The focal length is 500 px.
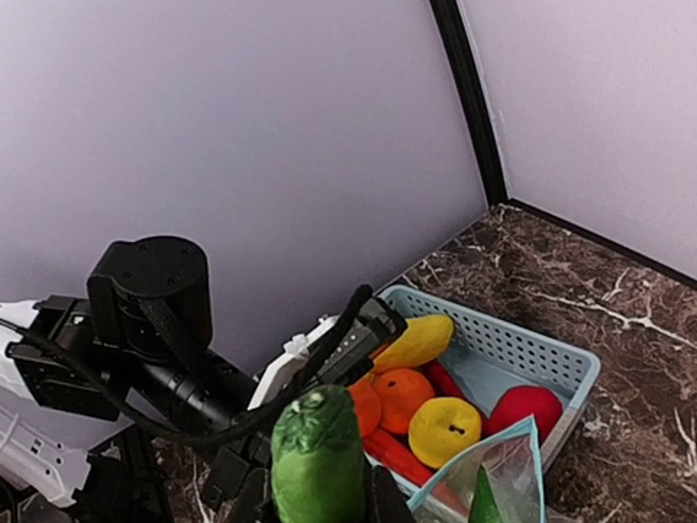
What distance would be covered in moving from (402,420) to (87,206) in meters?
0.46

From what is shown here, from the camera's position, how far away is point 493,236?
78.1cm

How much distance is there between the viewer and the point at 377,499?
0.261 ft

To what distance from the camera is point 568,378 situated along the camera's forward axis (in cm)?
49.1

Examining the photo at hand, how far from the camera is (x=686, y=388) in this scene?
0.45m

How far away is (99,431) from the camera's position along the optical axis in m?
0.70

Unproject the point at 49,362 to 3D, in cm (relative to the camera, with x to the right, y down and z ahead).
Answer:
(-19.4, 6.9, 28.0)

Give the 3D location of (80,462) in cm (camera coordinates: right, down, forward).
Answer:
(-28.4, 22.1, 45.1)

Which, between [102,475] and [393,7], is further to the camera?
[393,7]

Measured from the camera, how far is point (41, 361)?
280 millimetres

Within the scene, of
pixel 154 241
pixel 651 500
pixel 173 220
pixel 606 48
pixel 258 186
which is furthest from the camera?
pixel 258 186

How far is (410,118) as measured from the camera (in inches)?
29.72

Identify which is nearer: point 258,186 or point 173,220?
point 173,220

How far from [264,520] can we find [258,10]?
62.9cm

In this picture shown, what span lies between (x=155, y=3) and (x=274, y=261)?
0.40m

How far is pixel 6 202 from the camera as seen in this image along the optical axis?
19.87 inches

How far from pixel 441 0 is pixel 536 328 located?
49.6 cm

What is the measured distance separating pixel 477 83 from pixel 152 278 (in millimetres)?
666

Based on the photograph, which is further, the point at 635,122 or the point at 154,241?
the point at 635,122

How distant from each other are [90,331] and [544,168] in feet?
2.26

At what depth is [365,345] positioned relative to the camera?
255 mm

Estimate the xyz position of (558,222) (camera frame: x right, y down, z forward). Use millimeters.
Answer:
(348, -62, 771)

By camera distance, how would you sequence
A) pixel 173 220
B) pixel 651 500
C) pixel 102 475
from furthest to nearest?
pixel 173 220 > pixel 102 475 > pixel 651 500
